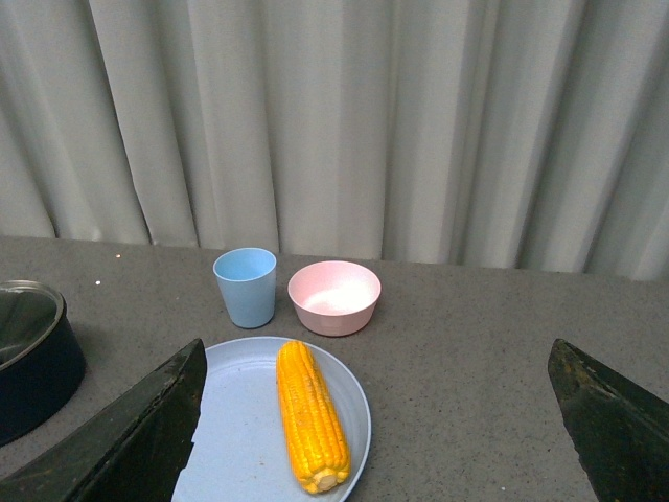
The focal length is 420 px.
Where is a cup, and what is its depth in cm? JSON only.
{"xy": [246, 287], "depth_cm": 49.0}
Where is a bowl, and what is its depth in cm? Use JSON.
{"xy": [332, 297], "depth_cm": 58.6}
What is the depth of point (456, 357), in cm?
49.3
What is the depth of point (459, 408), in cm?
42.9
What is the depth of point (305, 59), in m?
0.54
